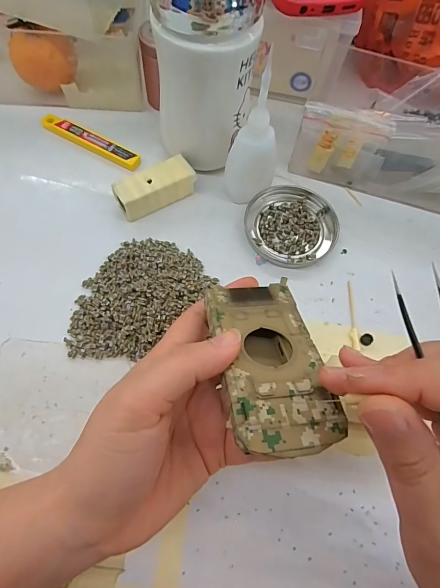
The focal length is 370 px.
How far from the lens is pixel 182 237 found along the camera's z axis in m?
0.31

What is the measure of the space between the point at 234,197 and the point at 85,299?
15.1 cm

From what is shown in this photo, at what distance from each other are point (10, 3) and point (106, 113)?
0.11 m

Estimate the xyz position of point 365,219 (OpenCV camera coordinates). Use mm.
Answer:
(133, -68, 334)

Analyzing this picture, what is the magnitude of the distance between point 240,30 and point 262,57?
4.94 inches

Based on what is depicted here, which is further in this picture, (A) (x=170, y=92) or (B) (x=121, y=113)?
(B) (x=121, y=113)

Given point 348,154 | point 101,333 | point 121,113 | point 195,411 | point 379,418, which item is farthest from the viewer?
point 121,113

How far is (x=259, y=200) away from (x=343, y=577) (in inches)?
10.94

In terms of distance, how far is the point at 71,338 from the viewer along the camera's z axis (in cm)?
26.7

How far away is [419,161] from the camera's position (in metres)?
0.31

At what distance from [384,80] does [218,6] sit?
23.0cm

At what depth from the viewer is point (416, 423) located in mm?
120

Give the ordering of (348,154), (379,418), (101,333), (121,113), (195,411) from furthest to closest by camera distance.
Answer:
(121,113)
(348,154)
(101,333)
(195,411)
(379,418)

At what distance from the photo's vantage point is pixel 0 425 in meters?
0.24

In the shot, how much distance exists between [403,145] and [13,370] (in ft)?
1.12

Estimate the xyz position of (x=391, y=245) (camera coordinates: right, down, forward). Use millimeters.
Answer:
(153, -43, 326)

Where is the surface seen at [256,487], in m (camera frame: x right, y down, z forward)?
(0.024, 0.125, 0.236)

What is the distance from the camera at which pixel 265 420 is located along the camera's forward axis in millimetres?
155

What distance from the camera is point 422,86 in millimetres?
317

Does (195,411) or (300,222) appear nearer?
(195,411)

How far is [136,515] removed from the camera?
0.541 feet

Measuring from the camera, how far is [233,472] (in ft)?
0.79

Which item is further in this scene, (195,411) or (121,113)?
(121,113)
